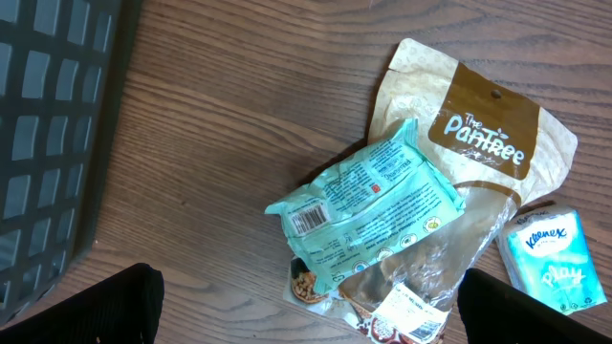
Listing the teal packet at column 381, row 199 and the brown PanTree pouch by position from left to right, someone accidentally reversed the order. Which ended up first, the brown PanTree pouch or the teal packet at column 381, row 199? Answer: The brown PanTree pouch.
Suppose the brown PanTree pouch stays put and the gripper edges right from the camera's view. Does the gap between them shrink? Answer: Yes.
